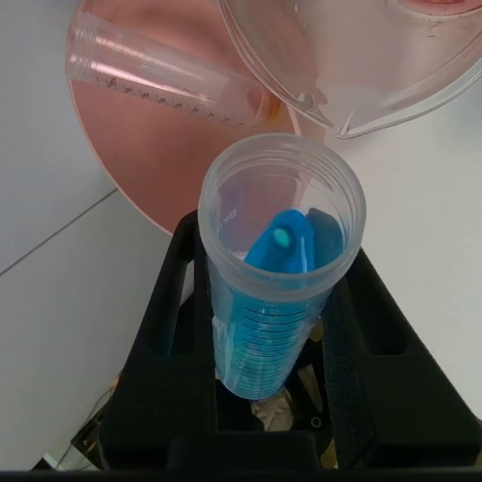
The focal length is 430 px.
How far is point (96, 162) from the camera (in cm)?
40.0
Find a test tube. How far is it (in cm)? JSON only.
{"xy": [118, 61], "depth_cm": 20.7}
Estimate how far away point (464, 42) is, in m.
0.191
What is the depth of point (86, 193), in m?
0.411
